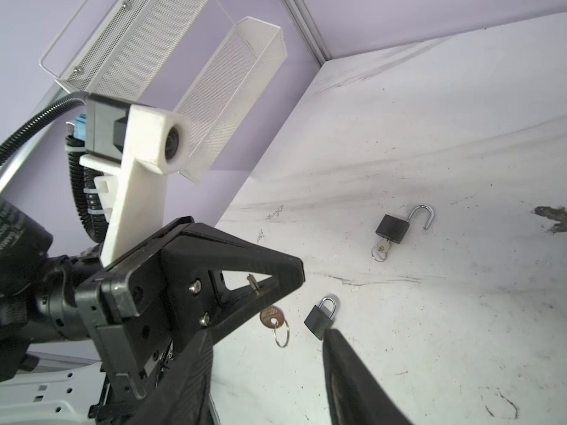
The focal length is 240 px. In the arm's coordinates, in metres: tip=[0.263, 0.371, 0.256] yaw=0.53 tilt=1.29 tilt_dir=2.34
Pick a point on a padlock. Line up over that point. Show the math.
Padlock: pixel (319, 322)
Where the gripper would land: (418, 397)
Gap right in the image ~ -0.087 m
Gap up in the image ~ 0.080 m
Image right, in the arm's axes = (cos(yaw), sin(yaw)) = (cos(0.53), sin(0.53)) = (0.863, 0.506)
Image up, in the arm's axes = (-sin(yaw), cos(yaw)) = (-0.506, 0.863)
Move = gap right * image right + gap up * image up = -0.087 * (0.863, 0.506) + 0.080 * (-0.506, 0.863) = (-0.116, 0.025) m
New position = tip + move = (0.263, 0.371) + (-0.116, 0.025) = (0.147, 0.396) m
Distance to move = sqrt((-0.116)**2 + 0.025**2) = 0.119 m
Lined up before the move (within 0.02 m)? 0.119 >= 0.02, so no
